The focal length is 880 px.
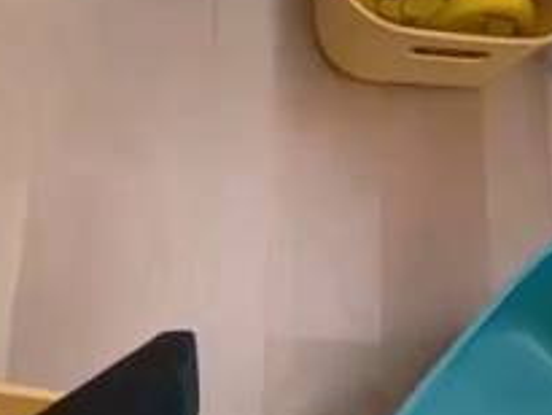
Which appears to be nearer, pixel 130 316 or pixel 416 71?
pixel 130 316

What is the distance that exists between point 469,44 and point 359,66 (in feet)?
0.163

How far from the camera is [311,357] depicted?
13.38 inches

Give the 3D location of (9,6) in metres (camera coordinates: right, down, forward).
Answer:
(-0.108, -0.082, 0.362)

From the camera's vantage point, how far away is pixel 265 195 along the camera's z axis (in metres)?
0.358

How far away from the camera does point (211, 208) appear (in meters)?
0.351

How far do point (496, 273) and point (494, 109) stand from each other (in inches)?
3.06

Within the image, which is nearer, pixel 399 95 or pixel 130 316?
pixel 130 316

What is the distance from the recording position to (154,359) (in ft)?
0.314

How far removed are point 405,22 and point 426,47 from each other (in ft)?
0.043

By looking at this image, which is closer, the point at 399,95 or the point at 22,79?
the point at 22,79

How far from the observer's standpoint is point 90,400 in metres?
0.084

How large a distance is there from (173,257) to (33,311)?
0.183ft

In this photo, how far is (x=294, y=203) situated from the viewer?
14.16 inches

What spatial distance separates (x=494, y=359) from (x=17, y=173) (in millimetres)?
203

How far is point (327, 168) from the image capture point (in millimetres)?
368

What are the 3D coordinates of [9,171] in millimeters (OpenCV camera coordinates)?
(-102, -14, 339)

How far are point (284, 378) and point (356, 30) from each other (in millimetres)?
137

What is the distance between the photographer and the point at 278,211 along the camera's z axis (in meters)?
0.357

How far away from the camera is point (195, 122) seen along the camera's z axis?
0.362 m

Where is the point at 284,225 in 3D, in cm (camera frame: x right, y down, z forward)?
(0.4, 0.7, 35.5)
